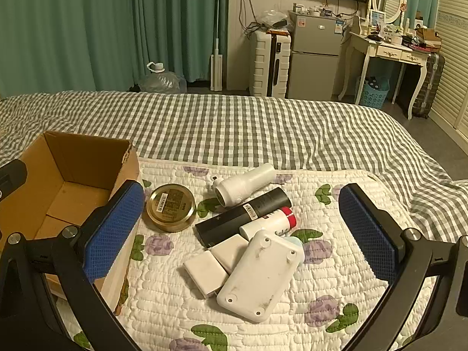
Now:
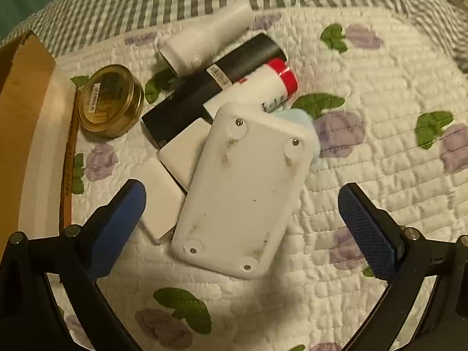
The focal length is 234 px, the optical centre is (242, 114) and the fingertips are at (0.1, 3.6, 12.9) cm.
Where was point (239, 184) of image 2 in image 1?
[262, 269]
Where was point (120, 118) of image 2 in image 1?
[182, 223]
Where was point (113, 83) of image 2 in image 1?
[178, 198]
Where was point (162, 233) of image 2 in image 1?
[209, 291]
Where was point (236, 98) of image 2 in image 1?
[261, 226]
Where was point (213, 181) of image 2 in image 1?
[250, 266]
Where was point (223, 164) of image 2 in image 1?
[256, 258]
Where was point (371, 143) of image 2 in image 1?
[335, 258]
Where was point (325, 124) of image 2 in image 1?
[309, 246]
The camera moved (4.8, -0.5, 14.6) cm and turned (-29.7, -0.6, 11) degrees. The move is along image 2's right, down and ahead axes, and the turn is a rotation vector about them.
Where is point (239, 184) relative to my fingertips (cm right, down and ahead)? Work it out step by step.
In image 1: (262, 269)
Lens distortion: too large to triangulate
Depth ~ 13.5 cm
Right of the camera ~ -0.2 cm
Down from the camera ~ 4.2 cm
Offset = (right, down, depth) - fingertips = (-0.2, 4.2, 13.5) - (0.1, 3.6, 12.9) = (-0.3, 0.6, 0.6) cm
If I closed now, would that point be between the fingertips? yes
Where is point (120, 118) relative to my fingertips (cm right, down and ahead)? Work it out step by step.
In image 1: (182, 223)
Lens distortion: too large to triangulate
Depth ~ 20.1 cm
Right of the camera ~ -11.7 cm
Down from the camera ~ 0.4 cm
Offset = (right, down, depth) - fingertips = (-11.7, 0.4, 20.1) - (0.1, 3.6, 12.9) = (-11.8, -3.2, 7.2) cm
If I closed now, would that point be between the fingertips? no
